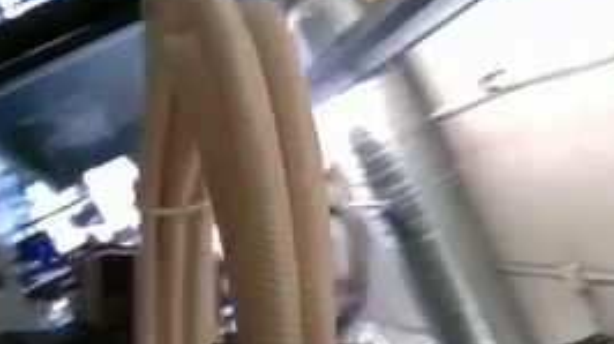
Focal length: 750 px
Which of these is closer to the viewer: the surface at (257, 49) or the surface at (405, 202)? The surface at (257, 49)
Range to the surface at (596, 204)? Around 3.6 meters
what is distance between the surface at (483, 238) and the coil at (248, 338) Around 4.6 meters
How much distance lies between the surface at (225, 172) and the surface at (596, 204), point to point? Around 3.7 meters
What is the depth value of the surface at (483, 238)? Around 4.5 meters
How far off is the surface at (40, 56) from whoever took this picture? Around 0.8 meters
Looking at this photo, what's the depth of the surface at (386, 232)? Around 4.8 meters
